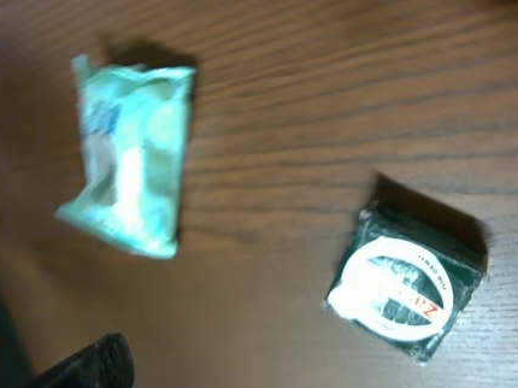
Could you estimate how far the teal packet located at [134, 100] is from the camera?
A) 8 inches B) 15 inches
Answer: A
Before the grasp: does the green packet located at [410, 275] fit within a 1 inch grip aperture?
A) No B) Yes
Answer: A
